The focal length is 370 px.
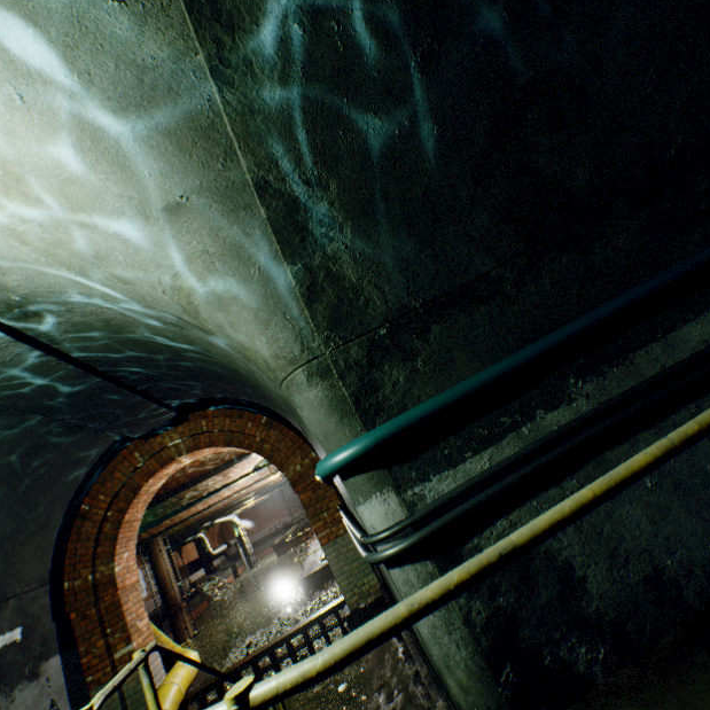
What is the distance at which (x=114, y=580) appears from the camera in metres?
6.04

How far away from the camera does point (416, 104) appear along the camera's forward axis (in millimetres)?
2195

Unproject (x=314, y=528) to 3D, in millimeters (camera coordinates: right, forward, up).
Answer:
(-715, 6513, -3060)

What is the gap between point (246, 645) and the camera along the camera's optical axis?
91.0 ft

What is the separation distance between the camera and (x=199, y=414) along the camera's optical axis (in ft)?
22.4

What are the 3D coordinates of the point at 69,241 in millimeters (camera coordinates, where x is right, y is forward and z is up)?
(-1696, 2176, 675)

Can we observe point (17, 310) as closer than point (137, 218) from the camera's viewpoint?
No

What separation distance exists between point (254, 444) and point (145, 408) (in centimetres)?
208

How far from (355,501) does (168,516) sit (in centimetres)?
1637

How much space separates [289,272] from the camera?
7.41ft

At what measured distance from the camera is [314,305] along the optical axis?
231 centimetres

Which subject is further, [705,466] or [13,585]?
[13,585]

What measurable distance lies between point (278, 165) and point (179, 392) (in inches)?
176

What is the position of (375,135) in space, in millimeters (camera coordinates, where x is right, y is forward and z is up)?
(123, 2204, 1321)

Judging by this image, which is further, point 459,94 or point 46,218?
point 459,94

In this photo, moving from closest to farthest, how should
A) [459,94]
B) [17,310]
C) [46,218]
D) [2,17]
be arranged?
[2,17]
[46,218]
[459,94]
[17,310]

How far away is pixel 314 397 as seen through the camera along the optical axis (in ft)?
7.55

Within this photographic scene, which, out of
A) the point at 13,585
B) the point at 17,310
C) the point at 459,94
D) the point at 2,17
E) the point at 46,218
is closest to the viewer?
the point at 2,17

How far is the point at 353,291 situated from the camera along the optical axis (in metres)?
2.36

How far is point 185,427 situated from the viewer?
676cm

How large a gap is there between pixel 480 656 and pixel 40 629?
21.1 ft

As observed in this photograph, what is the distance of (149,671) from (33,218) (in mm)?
2573

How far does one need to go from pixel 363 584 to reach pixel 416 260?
5.79 metres
